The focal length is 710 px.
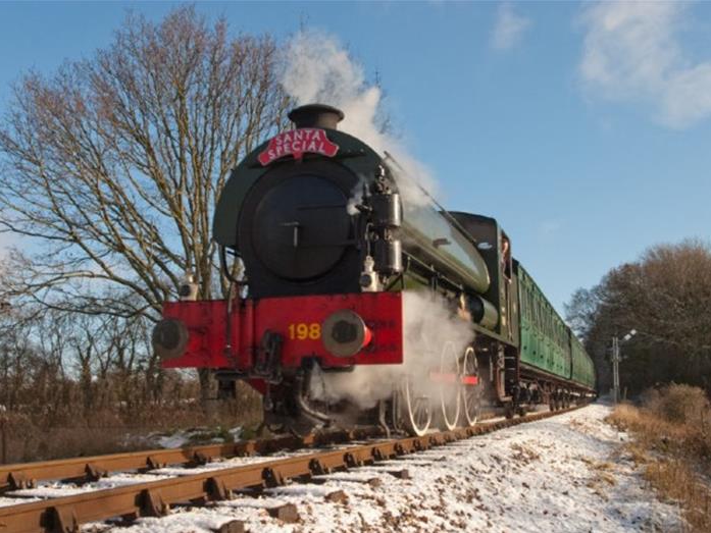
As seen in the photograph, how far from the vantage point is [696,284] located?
4975 cm

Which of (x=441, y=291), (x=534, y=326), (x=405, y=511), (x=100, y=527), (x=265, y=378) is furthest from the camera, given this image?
(x=534, y=326)

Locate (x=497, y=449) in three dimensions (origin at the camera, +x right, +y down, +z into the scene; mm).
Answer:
(1665, 2160, 8407)

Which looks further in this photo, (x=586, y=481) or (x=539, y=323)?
(x=539, y=323)

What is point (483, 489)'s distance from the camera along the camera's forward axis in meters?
6.21

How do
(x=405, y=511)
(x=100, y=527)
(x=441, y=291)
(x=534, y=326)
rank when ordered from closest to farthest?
1. (x=100, y=527)
2. (x=405, y=511)
3. (x=441, y=291)
4. (x=534, y=326)

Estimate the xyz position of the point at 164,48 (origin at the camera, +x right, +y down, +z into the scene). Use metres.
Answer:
(-4.87, -5.57, 17.90)

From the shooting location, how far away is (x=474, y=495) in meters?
5.94

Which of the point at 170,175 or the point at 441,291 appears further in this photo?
the point at 170,175

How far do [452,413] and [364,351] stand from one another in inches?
172

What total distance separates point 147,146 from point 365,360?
12.8m

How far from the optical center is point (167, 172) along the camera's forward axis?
1846 cm

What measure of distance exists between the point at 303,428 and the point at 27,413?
44.0 ft

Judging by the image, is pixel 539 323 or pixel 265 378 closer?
pixel 265 378

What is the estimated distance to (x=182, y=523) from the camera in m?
4.03

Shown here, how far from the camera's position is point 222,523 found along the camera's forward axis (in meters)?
3.90

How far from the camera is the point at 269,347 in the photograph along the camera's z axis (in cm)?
735

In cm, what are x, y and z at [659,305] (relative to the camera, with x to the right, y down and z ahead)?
(2169, 277, 5153)

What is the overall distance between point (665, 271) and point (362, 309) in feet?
166

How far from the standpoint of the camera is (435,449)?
865 centimetres

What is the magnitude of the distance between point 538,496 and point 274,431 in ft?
10.6

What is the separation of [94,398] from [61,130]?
7.60 m

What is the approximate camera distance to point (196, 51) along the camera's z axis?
18089 millimetres
